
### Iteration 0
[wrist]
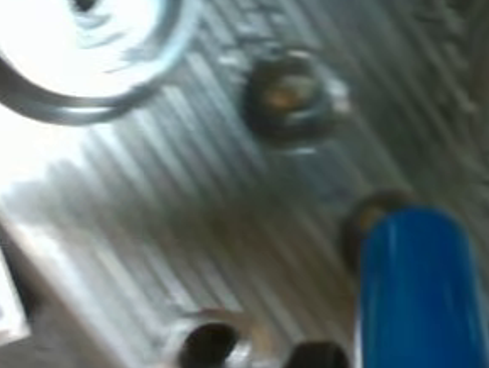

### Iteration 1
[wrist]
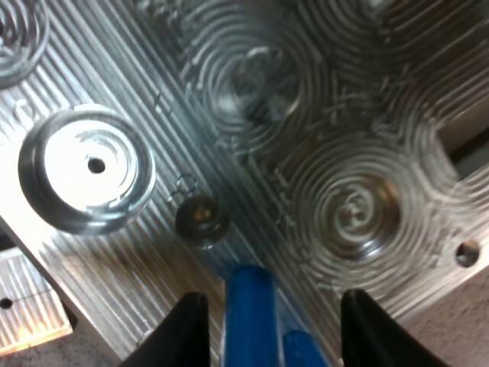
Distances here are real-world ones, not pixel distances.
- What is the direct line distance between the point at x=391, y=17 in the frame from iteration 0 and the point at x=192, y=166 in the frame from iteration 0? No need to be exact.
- 0.04 m
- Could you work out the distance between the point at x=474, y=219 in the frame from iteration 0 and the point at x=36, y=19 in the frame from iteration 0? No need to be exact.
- 0.08 m
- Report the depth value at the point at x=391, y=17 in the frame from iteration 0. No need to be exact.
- 0.17 m
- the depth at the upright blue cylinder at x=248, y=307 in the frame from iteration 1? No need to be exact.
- 0.14 m
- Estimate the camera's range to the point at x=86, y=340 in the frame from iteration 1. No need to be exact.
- 0.22 m
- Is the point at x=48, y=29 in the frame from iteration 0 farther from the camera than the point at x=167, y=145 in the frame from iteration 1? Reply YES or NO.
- YES
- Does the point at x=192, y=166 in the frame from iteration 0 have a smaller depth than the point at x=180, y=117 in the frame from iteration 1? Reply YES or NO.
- NO
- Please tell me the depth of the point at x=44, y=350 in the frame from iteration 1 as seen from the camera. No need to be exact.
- 0.22 m
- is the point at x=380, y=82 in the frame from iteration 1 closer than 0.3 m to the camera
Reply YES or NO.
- YES
